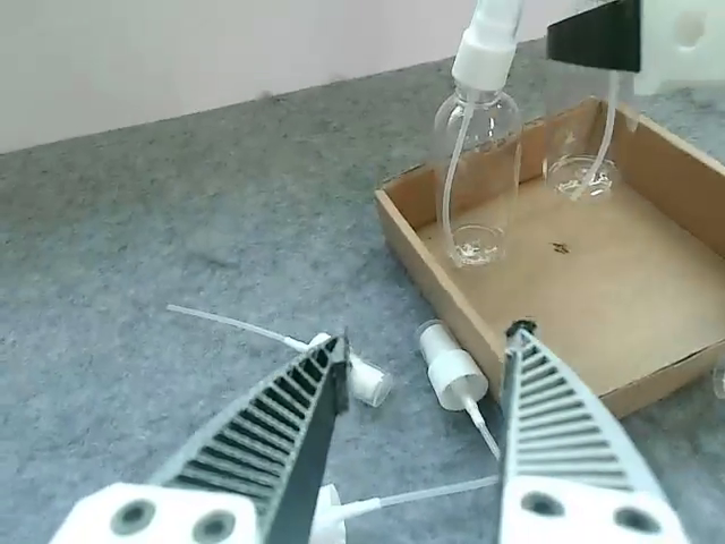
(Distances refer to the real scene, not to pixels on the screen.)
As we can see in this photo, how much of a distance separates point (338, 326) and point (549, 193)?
155 mm

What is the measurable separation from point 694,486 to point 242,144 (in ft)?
1.159

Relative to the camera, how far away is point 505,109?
0.742ft

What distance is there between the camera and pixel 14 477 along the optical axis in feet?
0.809

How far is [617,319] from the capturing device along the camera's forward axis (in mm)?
252

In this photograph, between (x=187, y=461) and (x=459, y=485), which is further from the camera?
(x=459, y=485)

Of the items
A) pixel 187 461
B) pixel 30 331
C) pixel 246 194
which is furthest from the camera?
pixel 246 194

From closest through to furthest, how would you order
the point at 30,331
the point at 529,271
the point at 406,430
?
the point at 406,430, the point at 529,271, the point at 30,331

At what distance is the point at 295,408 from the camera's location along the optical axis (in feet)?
0.344

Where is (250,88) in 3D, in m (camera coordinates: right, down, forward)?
(-0.095, -0.156, 0.440)

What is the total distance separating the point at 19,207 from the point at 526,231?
368mm

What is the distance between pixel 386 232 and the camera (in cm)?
29.4

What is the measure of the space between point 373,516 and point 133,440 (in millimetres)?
124

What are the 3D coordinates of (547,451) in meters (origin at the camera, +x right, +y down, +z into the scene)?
(0.031, 0.030, 0.087)

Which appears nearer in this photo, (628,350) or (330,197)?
(628,350)

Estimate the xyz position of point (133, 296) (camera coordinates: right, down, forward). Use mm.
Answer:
(-140, 16, 313)

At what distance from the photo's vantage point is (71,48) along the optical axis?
39.8 centimetres

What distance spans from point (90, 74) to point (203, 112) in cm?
9.0

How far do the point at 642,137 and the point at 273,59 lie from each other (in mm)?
288

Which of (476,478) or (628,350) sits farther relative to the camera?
(628,350)

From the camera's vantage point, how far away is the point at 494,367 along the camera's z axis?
21.2 cm

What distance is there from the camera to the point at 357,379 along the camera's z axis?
239 millimetres

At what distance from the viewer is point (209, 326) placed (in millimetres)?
289
